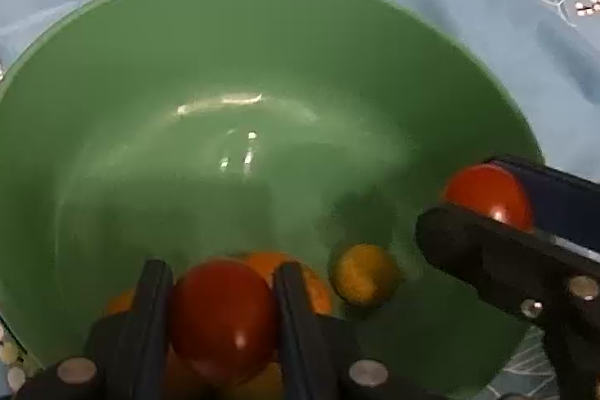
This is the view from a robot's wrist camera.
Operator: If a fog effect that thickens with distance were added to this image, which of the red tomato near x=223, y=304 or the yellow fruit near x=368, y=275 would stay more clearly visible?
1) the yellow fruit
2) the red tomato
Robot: 2
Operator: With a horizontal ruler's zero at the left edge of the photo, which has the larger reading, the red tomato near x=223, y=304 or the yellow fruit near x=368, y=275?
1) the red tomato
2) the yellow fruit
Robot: 2
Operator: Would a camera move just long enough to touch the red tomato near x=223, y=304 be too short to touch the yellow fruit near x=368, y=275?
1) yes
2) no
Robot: 1
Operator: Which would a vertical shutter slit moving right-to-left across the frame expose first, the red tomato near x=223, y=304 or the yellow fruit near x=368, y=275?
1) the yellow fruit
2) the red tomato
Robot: 1
